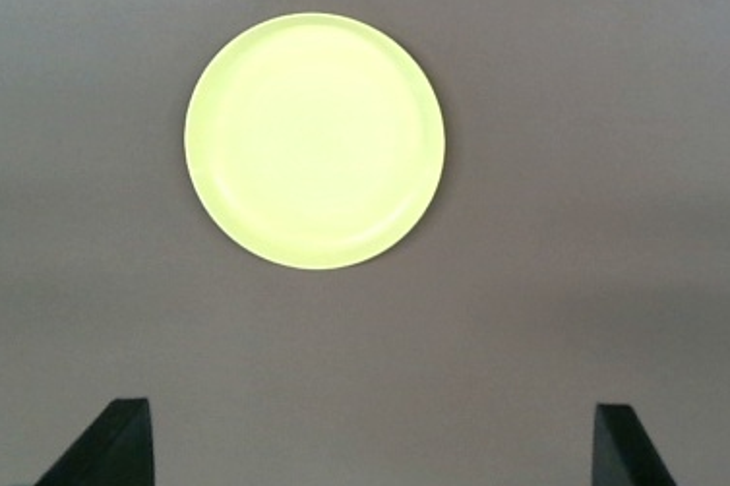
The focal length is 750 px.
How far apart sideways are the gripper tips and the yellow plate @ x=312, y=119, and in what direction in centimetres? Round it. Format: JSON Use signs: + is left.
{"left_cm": 7}

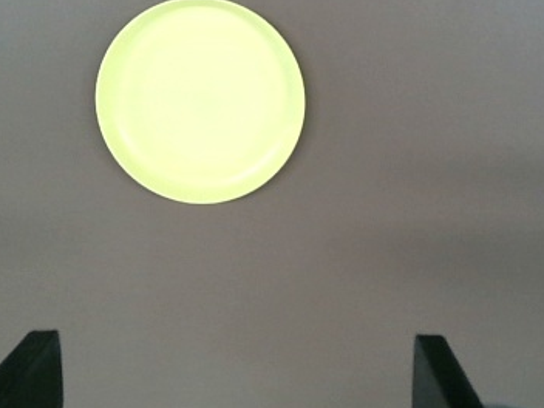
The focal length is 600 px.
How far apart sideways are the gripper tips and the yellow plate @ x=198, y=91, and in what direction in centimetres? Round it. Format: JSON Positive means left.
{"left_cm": 6}

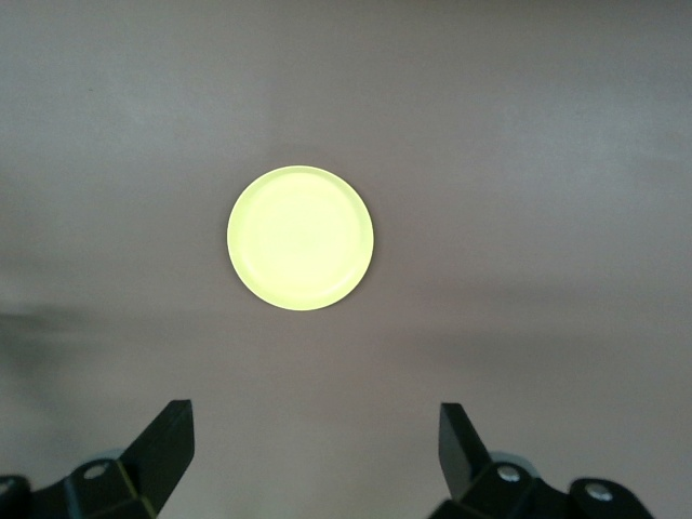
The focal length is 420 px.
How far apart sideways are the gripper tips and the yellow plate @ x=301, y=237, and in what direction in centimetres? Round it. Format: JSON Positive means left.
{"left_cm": 5}

